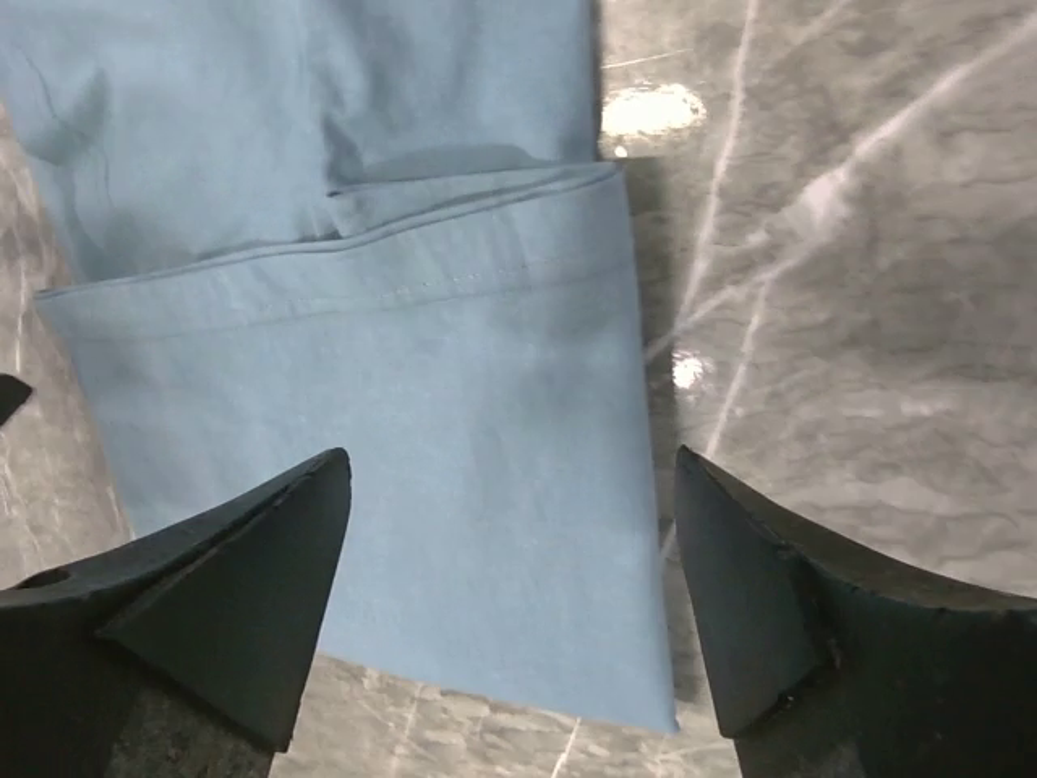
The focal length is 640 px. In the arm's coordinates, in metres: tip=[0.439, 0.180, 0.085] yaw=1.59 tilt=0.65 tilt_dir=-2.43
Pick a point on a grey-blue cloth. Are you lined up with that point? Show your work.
Grey-blue cloth: at (344, 226)
Spot straight below the gripper: (595, 384)
Error right in the image ~ -0.090 m
Error up in the image ~ 0.043 m
Image right, in the arm's axes = (cos(yaw), sin(yaw)) = (cos(1.59), sin(1.59)) = (-0.019, 1.000)
Image up, in the arm's axes = (-sin(yaw), cos(yaw)) = (-1.000, -0.019)
Move = error right * image right + error up * image up = -0.090 * (-0.019, 1.000) + 0.043 * (-1.000, -0.019) = (-0.041, -0.091) m
New position = tip + move = (0.439, 0.180) + (-0.041, -0.091) = (0.398, 0.089) m
Distance to move = sqrt((-0.041)**2 + (-0.091)**2) = 0.100 m
Lined up (within 0.02 m)? 0.100 >= 0.02, so no
